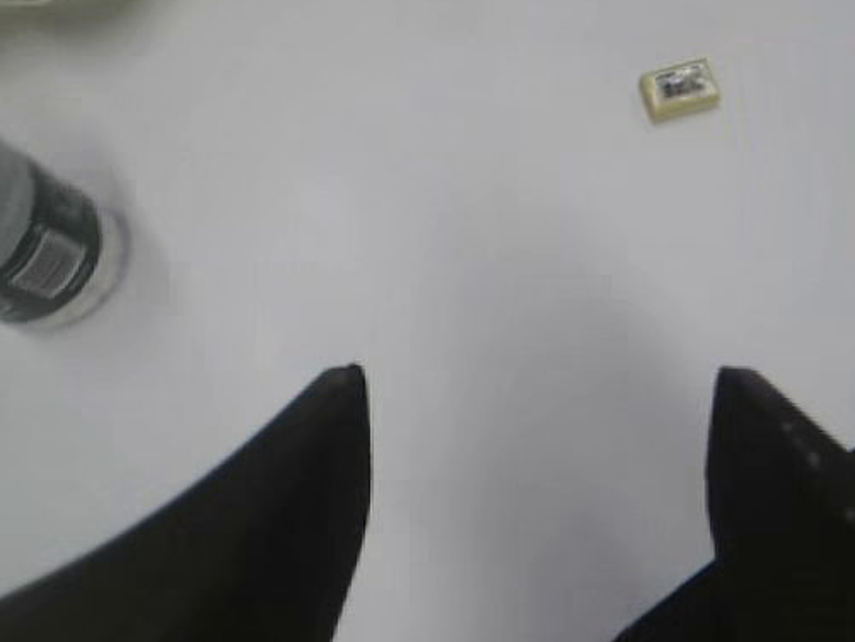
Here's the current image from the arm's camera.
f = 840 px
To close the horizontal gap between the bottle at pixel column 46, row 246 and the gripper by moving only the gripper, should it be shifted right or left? left
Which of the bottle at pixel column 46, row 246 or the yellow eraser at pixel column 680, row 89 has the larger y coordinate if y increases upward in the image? the yellow eraser
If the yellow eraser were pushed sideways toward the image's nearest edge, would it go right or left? right
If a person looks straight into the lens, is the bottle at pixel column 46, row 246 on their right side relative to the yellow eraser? yes
